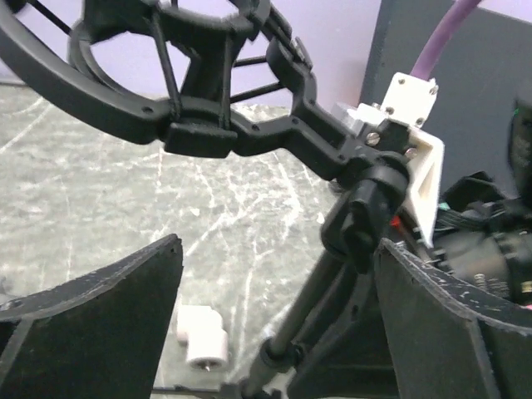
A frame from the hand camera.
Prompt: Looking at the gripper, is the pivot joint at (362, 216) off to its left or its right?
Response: Hmm, right.

